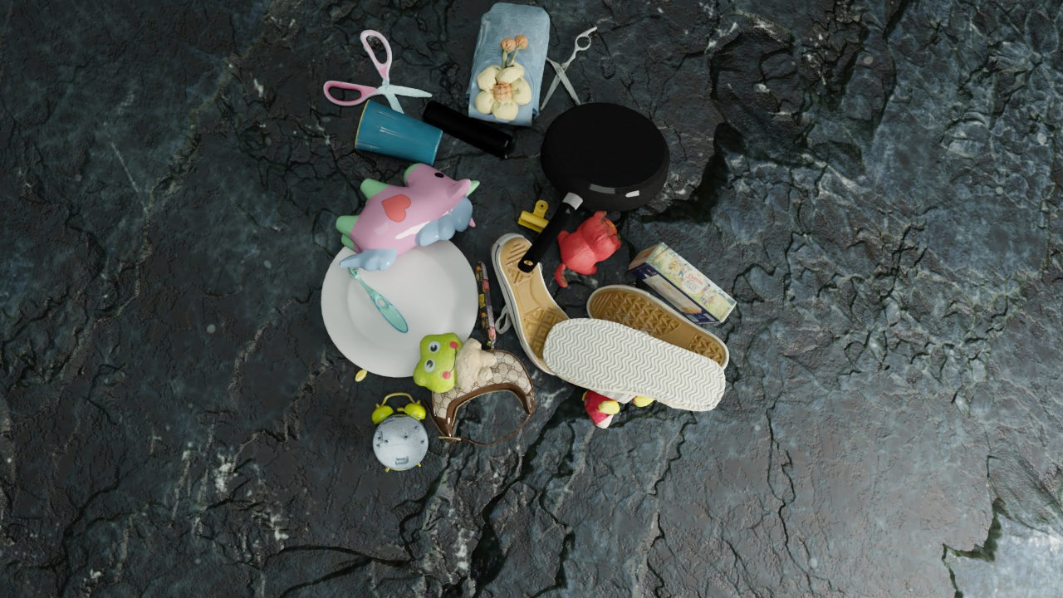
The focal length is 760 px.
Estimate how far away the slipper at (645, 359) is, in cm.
113.9
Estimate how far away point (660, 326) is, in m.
1.162
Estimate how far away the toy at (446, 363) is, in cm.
112.4
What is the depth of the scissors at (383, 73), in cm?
121.9
